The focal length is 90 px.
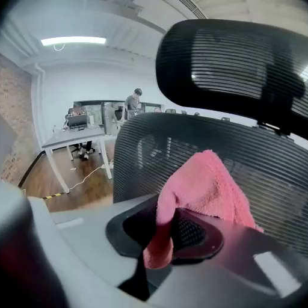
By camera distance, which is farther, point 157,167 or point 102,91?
point 102,91

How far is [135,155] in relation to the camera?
0.491ft

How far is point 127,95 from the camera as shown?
2.91m

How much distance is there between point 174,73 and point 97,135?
4.140ft

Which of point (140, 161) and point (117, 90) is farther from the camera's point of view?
point (117, 90)

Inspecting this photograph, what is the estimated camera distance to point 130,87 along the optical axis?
9.232 ft

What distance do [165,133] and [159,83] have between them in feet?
0.23

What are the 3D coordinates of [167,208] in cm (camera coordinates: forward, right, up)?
(8.4, 1.2, -5.6)

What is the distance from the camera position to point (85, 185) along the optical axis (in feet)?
4.10

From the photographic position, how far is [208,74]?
7.3cm

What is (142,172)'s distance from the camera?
0.458 feet

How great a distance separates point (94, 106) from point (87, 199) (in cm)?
283.1

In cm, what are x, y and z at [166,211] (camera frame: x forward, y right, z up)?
(8.4, 1.1, -5.9)

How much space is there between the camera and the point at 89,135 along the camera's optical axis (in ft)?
3.46

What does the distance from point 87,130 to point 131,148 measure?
1.49 metres

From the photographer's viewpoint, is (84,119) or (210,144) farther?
(84,119)

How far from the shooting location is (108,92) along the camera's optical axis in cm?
253.2
